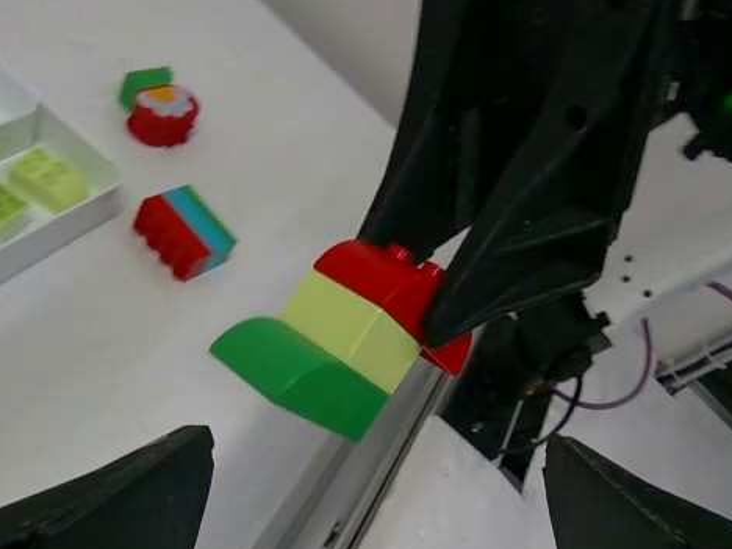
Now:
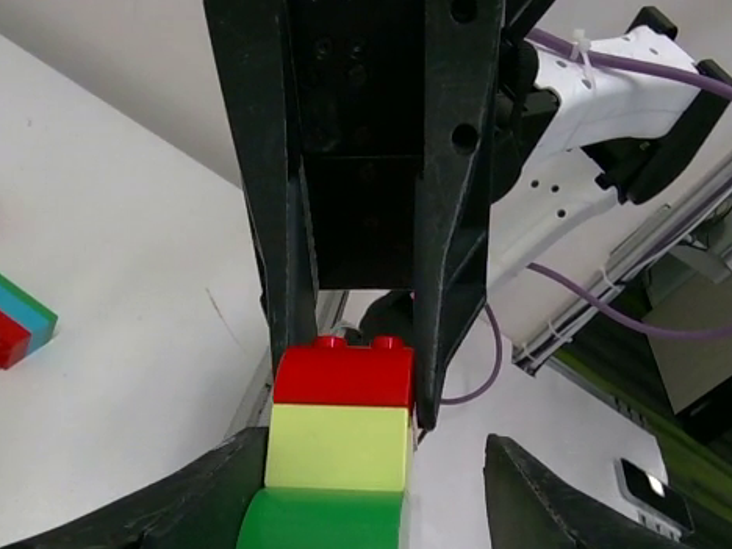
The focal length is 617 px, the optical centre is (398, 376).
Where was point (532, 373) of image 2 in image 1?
[672, 392]
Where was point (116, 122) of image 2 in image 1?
[314, 66]
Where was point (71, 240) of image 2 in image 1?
[257, 172]
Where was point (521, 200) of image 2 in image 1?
[725, 212]
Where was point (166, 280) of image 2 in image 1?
[335, 226]
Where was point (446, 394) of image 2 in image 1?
[584, 395]
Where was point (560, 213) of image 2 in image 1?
out of view
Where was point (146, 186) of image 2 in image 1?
[331, 132]
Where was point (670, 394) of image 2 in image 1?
out of view
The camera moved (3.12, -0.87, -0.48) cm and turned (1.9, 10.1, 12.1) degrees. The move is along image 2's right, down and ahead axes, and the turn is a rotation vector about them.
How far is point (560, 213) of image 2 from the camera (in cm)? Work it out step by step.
Same point in image 1: out of view, so can't triangulate
Depth by eye: about 52.4 cm
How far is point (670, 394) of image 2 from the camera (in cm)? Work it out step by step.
Same point in image 1: out of view, so can't triangulate
Depth by eye: about 400.4 cm
